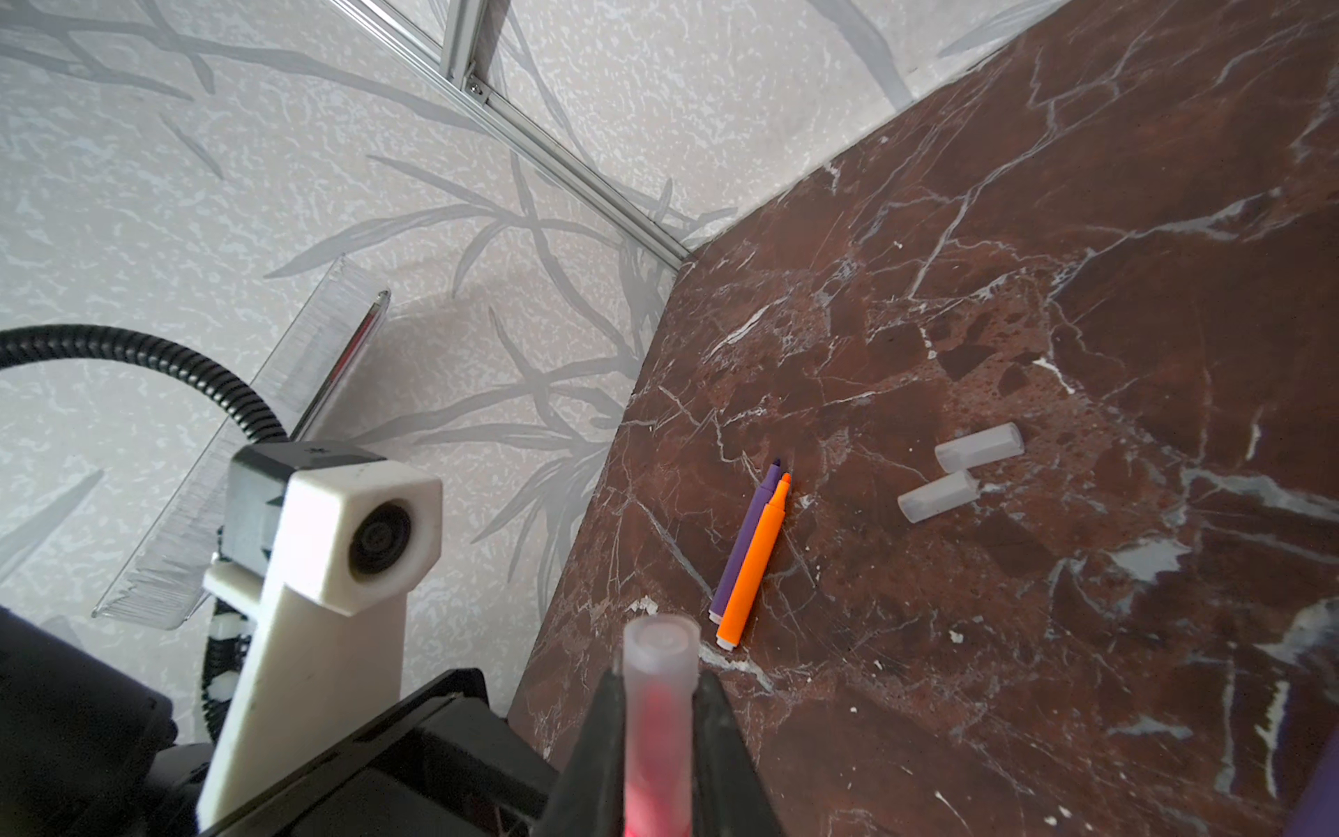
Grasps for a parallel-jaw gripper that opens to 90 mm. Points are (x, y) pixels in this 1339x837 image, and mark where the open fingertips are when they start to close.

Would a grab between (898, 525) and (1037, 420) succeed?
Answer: Yes

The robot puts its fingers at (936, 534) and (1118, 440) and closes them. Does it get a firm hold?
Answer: No

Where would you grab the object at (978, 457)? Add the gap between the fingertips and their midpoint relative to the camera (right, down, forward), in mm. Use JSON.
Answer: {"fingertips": [[893, 515], [1045, 425]], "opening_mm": 84, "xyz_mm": [165, 26, 250]}

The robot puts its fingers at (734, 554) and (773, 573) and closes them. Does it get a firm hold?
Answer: Yes

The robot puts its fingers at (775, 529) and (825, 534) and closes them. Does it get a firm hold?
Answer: No

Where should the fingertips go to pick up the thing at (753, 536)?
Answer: [[715, 582], [770, 609]]

